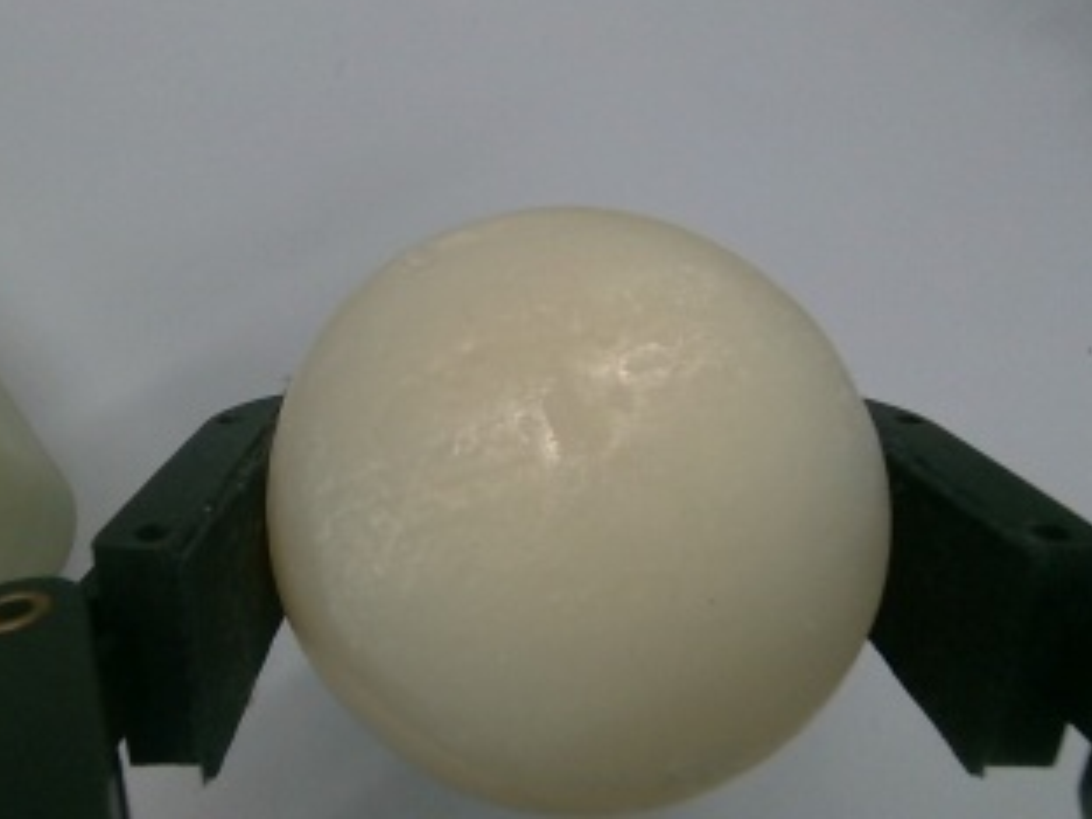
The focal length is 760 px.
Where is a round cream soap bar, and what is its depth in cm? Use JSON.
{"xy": [582, 488], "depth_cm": 6.7}
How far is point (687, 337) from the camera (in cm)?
7.2
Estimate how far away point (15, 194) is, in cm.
20.2
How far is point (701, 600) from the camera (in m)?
0.066
